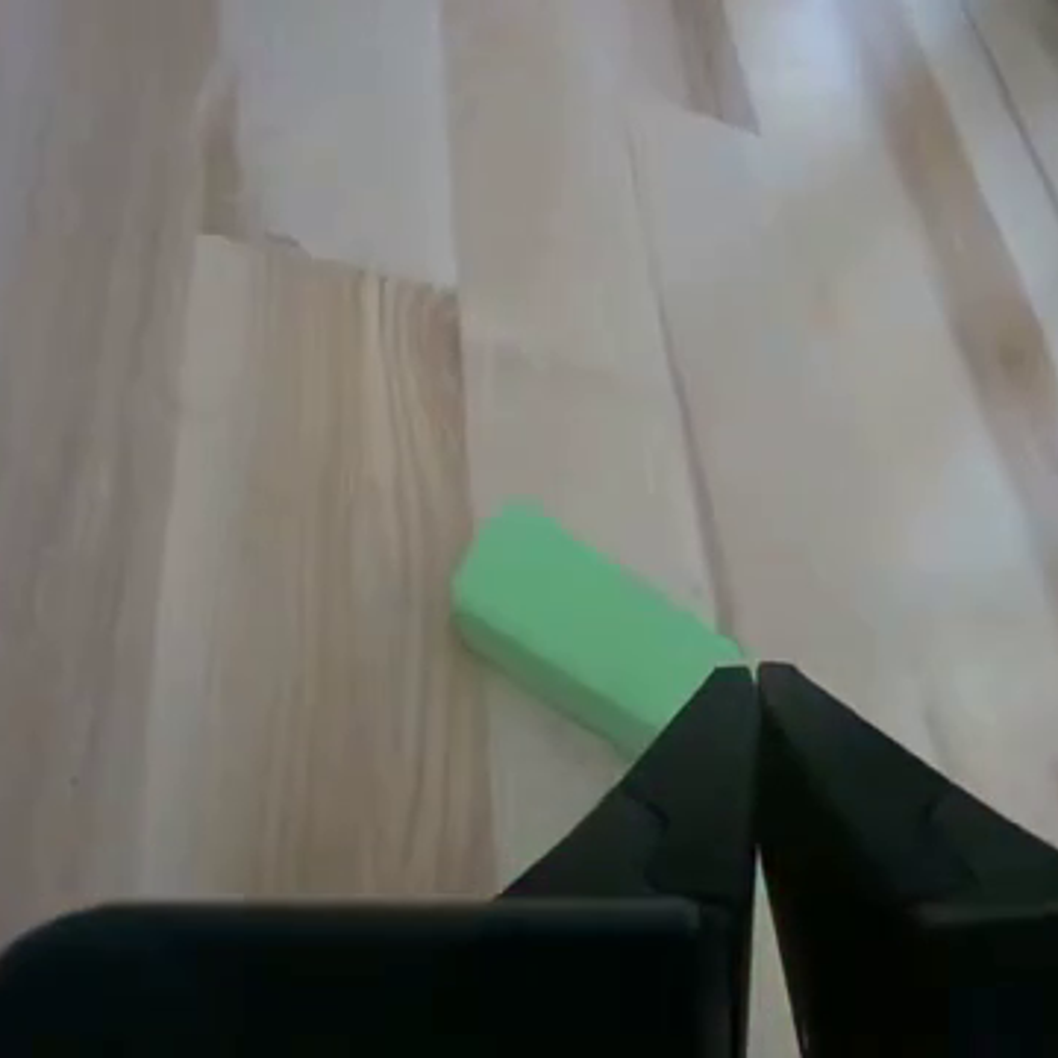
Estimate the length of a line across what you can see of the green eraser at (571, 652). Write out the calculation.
Actual span ≈ 2.4 cm
Edges: (541, 698), (626, 571)
Span in pixels = √((626 − 541)² + (698 − 571)²) = 153 px
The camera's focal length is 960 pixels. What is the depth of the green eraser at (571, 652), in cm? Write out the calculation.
Distance from the camera = focal length × actual span / span in pixels = 960 × 2.4 / 153 = 15.1 cm
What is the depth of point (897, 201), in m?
0.274
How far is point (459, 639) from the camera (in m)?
0.143
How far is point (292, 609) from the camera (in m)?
0.133
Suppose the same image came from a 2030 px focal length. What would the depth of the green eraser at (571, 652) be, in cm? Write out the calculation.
Distance from the camera = focal length × actual span / span in pixels = 2030 × 2.4 / 153 = 31.8 cm
